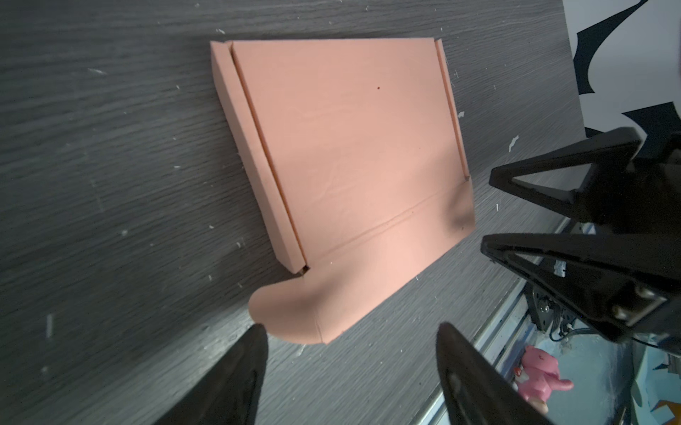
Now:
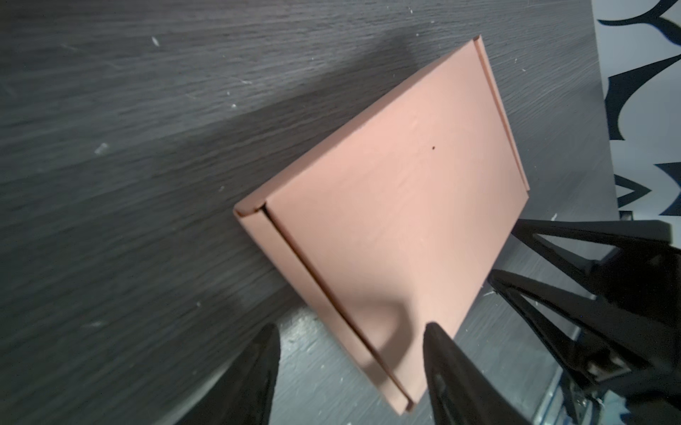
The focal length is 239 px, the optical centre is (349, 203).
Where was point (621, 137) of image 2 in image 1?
[591, 90]
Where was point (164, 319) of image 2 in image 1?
[151, 88]
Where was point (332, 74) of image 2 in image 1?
out of view
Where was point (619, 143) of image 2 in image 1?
[588, 95]
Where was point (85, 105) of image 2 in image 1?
out of view
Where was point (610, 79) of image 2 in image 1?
[578, 34]
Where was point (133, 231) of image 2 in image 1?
[128, 13]
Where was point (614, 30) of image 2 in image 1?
out of view
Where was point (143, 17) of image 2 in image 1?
out of view
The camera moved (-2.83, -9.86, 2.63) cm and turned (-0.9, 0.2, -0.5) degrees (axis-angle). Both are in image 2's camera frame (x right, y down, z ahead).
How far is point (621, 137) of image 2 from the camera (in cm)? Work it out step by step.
Match in image 1: (591, 90)
Lens distortion: small, but non-square pixels can throw off triangulation
Depth ≈ 45.0 cm
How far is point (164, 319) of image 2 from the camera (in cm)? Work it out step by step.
Match in image 1: (151, 88)
Lens distortion: small, but non-square pixels can throw off triangulation
Depth ≈ 9.2 cm
